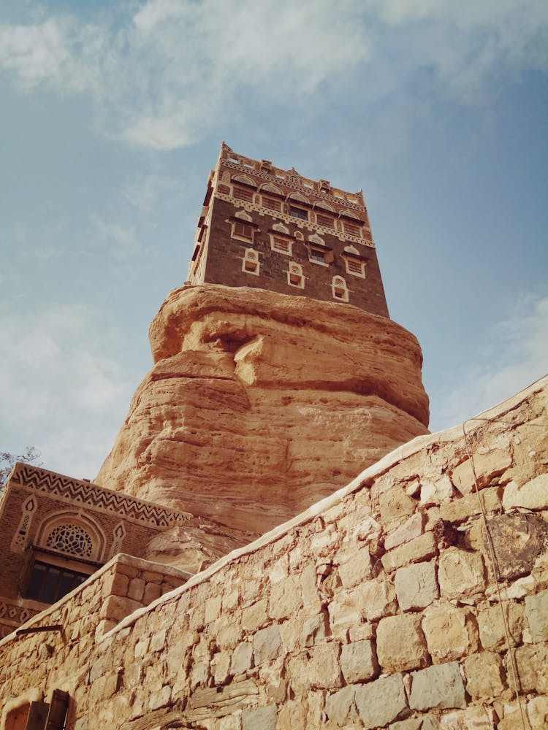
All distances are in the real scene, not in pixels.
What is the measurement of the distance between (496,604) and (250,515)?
11228 mm

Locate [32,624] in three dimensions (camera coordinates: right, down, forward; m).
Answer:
(-2.56, 2.75, 6.50)

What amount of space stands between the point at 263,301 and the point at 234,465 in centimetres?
578

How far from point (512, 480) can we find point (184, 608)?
2.79 metres

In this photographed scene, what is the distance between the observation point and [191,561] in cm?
1118

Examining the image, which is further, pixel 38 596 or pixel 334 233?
pixel 334 233

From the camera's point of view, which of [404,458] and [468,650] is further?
[404,458]

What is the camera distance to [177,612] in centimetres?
461

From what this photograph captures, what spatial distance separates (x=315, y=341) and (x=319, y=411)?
108 inches

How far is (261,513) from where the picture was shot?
1370 cm

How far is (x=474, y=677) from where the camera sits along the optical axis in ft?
8.48

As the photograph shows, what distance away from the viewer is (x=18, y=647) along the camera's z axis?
654cm

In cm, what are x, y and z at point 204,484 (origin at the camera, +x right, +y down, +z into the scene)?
(-160, 273, 1404)

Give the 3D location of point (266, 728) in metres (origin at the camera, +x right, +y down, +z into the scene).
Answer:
(-0.04, 2.04, 3.43)

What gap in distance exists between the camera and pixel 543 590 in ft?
8.24

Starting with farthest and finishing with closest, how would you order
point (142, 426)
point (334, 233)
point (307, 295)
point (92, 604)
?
1. point (334, 233)
2. point (307, 295)
3. point (142, 426)
4. point (92, 604)

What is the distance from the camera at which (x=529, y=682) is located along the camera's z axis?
2408 millimetres

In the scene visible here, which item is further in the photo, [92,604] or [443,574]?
[92,604]

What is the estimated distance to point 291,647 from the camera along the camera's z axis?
3.52 m

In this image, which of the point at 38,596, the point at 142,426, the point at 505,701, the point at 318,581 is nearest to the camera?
the point at 505,701

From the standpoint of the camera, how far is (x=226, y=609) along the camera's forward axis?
13.7 ft

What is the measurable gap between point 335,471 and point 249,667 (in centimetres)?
1112

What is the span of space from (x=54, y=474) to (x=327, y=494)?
5.99 meters
